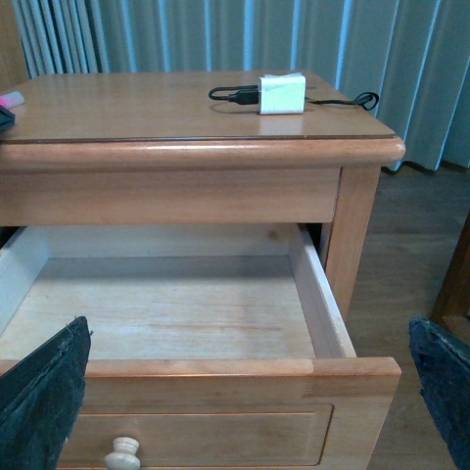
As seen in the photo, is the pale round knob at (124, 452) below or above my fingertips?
Below.
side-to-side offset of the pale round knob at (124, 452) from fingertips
Left 7 cm.
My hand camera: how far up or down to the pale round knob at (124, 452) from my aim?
Down 19 cm.
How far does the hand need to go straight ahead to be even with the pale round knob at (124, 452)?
8 cm.
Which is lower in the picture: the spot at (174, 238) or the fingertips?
The fingertips.
